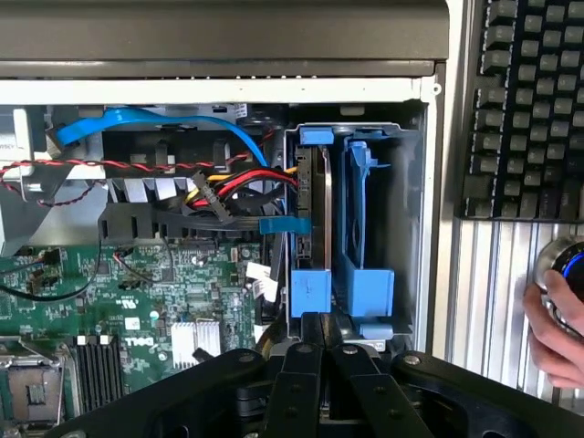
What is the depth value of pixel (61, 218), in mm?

332 millimetres

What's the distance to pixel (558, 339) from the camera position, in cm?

32.7 centimetres

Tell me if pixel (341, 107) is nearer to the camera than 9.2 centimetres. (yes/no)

no

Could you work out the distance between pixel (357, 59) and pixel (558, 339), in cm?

32.7 centimetres

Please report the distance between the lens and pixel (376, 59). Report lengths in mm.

162 millimetres

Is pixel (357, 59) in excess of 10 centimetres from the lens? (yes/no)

yes

